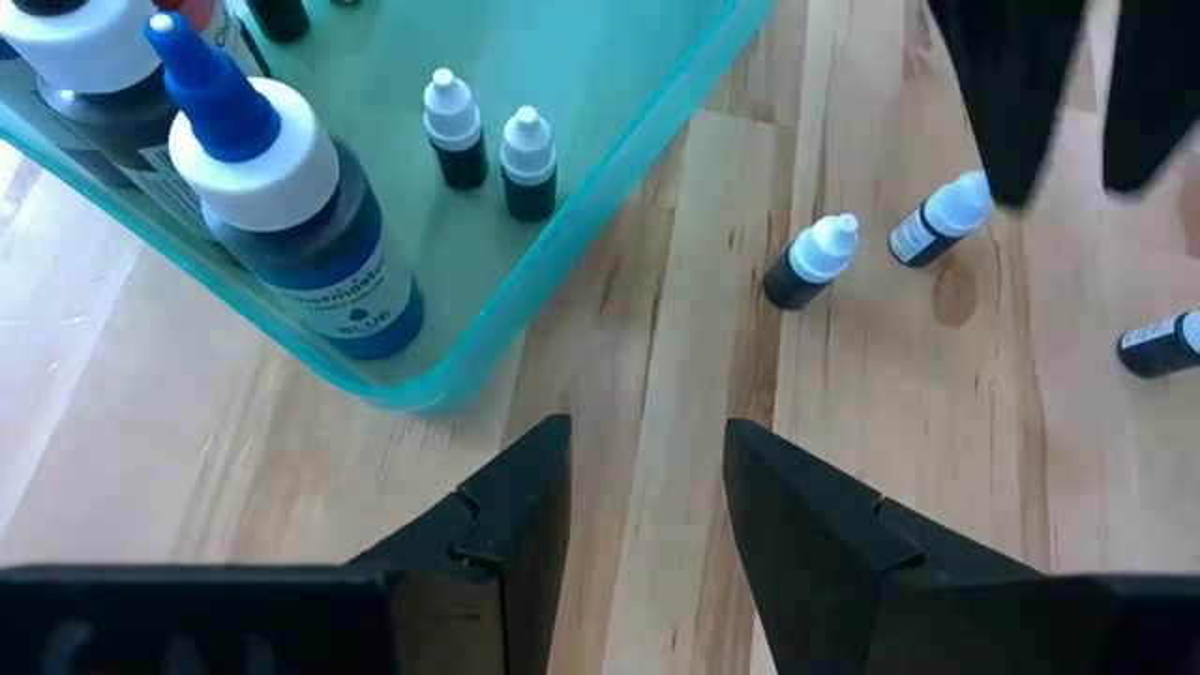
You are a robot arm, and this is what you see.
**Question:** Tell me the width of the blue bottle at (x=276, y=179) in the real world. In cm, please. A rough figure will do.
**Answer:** 3 centimetres

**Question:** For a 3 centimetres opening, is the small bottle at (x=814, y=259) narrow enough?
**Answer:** yes

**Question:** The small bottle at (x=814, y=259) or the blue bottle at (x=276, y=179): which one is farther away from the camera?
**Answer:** the small bottle

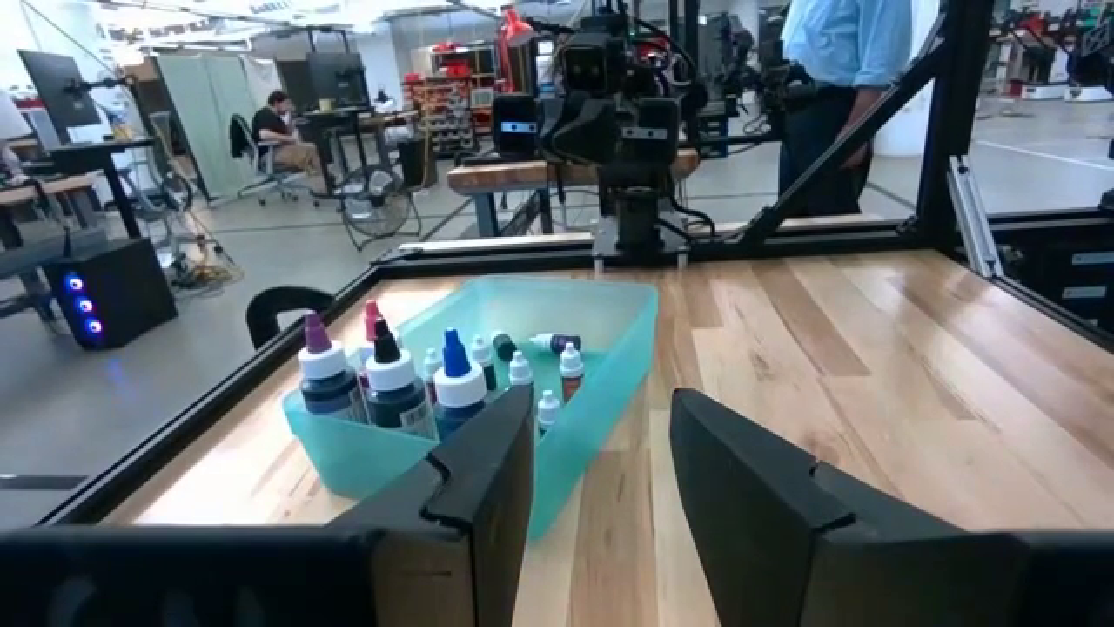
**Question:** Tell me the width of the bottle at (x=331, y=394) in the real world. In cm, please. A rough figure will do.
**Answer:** 3 centimetres

